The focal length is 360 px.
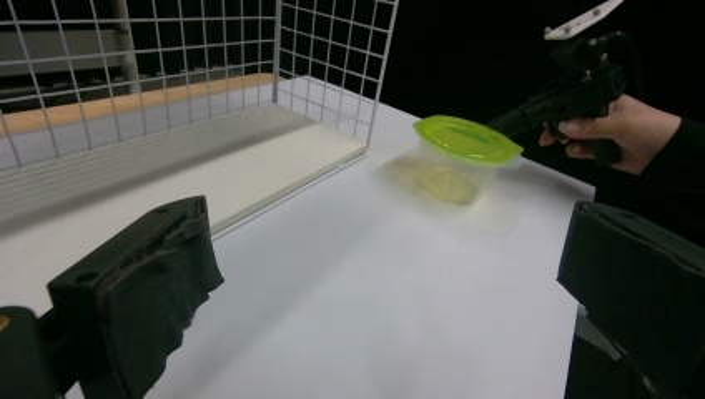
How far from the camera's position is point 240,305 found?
0.23 m

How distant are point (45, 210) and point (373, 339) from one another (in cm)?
24.3

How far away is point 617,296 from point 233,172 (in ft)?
1.02

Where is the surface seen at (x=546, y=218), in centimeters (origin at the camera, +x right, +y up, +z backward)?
(21.0, -2.0, -39.1)

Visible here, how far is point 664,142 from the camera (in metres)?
0.37

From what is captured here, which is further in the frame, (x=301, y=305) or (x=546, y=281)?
(x=546, y=281)

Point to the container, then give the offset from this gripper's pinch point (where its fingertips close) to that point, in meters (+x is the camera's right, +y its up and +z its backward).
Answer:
(464, 153), offset (0.098, 0.052, -0.234)

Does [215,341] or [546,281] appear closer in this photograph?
[215,341]

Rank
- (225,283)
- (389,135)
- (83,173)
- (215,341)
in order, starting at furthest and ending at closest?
1. (389,135)
2. (83,173)
3. (225,283)
4. (215,341)

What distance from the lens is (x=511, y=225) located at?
1.203ft

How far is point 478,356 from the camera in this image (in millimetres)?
231

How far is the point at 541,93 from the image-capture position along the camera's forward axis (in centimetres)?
41.5

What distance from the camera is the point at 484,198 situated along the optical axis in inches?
15.85

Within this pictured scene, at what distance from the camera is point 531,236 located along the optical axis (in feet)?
1.17

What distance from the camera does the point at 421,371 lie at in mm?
216

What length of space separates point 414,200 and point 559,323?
168mm

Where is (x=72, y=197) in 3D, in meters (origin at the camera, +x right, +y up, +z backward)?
(-0.209, 0.002, -0.267)

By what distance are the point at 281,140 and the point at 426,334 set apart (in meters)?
0.26
